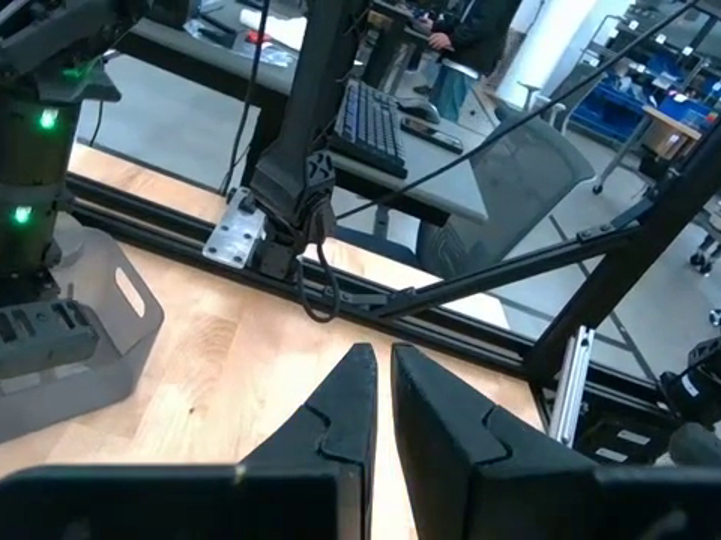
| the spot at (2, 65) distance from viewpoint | 0.2 m |
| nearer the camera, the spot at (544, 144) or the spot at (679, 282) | the spot at (544, 144) |
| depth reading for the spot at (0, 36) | 0.2 m |
